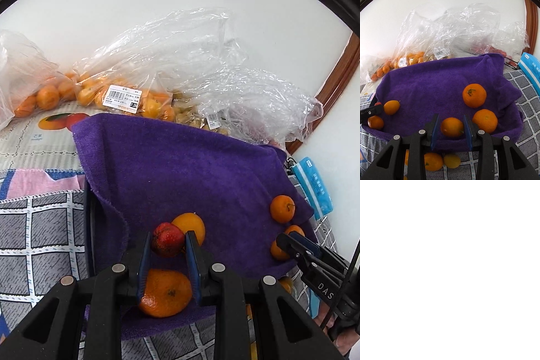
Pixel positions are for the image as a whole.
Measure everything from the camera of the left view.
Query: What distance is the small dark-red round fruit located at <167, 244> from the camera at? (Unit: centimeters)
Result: roughly 10.4 cm
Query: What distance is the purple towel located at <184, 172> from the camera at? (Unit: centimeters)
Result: roughly 20.8 cm
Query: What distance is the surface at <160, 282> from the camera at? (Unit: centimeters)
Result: roughly 8.7 cm
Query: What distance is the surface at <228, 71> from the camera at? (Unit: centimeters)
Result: roughly 25.4 cm
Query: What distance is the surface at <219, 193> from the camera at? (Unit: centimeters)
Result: roughly 21.2 cm
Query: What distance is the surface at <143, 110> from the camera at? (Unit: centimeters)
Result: roughly 23.0 cm
